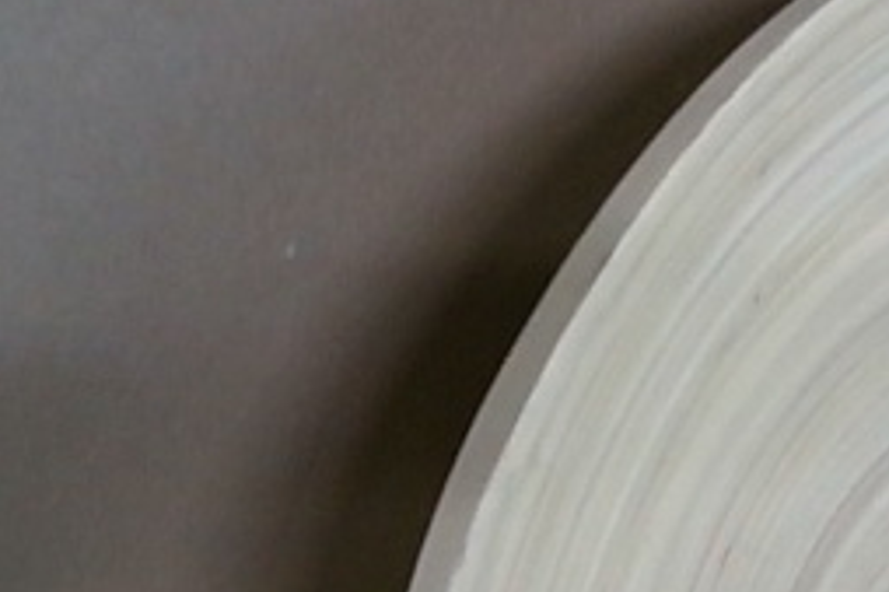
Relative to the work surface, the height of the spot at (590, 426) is 38 mm.
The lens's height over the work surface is 166 mm.
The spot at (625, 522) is 31 mm above the work surface.
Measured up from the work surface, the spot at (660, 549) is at 27 mm.
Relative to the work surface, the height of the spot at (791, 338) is 26 mm.
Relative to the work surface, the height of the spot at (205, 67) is 0 mm.
